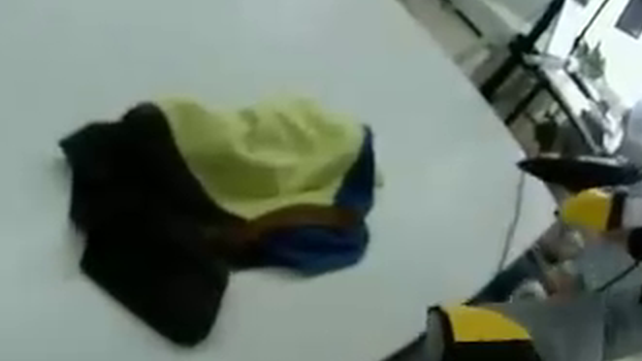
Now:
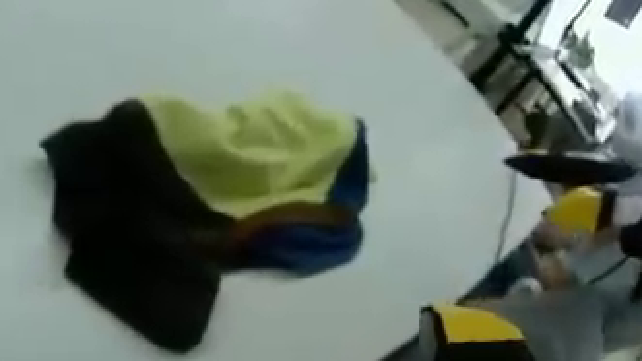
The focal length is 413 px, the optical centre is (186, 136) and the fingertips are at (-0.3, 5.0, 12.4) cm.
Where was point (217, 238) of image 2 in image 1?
[226, 236]
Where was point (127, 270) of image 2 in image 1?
[139, 265]
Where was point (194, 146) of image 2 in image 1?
[207, 147]
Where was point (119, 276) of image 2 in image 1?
[132, 270]
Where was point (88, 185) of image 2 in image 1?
[103, 183]
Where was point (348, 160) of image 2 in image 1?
[355, 164]
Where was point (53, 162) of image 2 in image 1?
[71, 160]
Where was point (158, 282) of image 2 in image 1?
[171, 277]
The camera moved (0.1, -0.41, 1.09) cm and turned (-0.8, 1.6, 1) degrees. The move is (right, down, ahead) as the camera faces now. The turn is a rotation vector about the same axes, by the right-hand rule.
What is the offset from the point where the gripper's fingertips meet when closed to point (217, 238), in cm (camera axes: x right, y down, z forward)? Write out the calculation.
Match in image 1: (226, 236)
Lens distortion: small
Corrected for the turn = (226, 236) rotated by (0.8, -1.6, -1) degrees = (216, 229)
Parallax in y = 229 - 238 = -9 px, too small to triangulate
Depth ~ 29.6 cm
Right of the camera = (x - centre x) * depth / focal length = (217 - 186) * 29.6 / 413 = 2.2 cm
Down from the camera = (y - centre y) * depth / focal length = (238 - 136) * 29.6 / 413 = 7.3 cm
From the fingertips = (right, down, depth) - fingertips = (2.2, 7.3, 29.6) - (-0.3, 5.0, 12.4) = (2.5, 2.3, 17.2) cm
Would closing now pinch that exact spot? no
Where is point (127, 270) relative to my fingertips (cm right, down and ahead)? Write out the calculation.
Match in image 1: (139, 265)
Lens distortion: too large to triangulate
Depth ~ 26.8 cm
Right of the camera ~ -4.0 cm
Down from the camera ~ 9.1 cm
From the fingertips = (right, down, depth) - fingertips = (-4.0, 9.1, 26.8) - (-0.3, 5.0, 12.4) = (-3.7, 4.1, 14.4) cm
Would closing now pinch that exact spot? no
